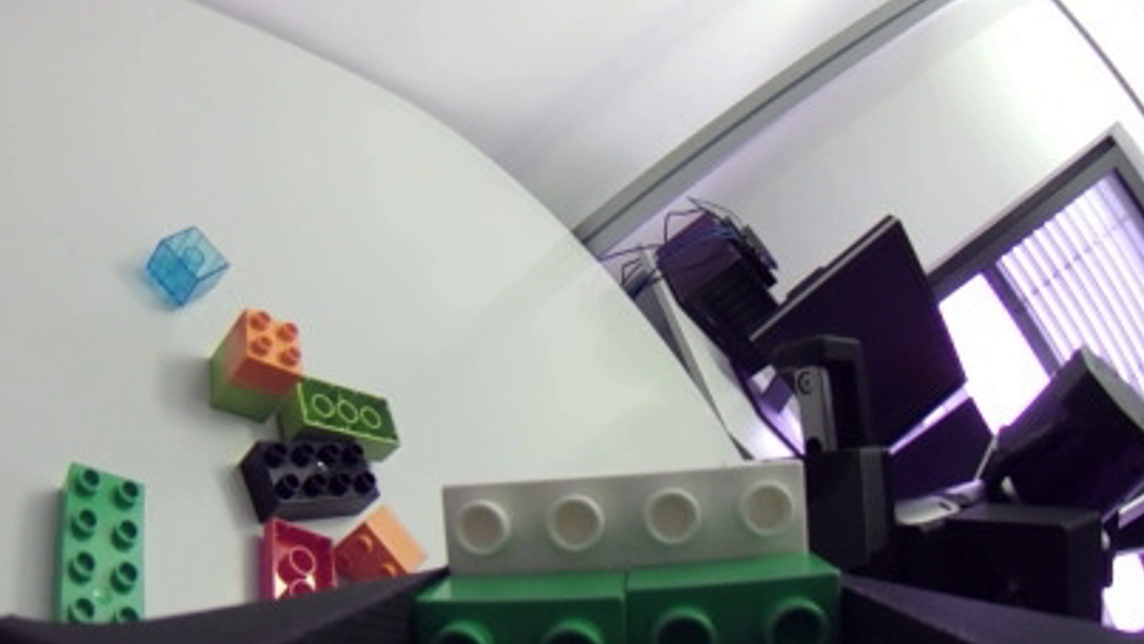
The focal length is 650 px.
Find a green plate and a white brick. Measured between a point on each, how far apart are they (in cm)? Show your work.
Green plate: pixel (106, 543), depth ≈ 15.7 cm
White brick: pixel (631, 514), depth ≈ 11.2 cm
Gap across the image ≈ 17.3 cm
Depth gap = 15.7 − 11.2 = 4.5 cm
Total distance = √(gap across the image² + depth gap²) = √(17.3² + 4.5²) = 17.9 cm
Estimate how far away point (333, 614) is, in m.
0.07
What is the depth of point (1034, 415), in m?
0.20
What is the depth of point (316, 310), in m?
0.37
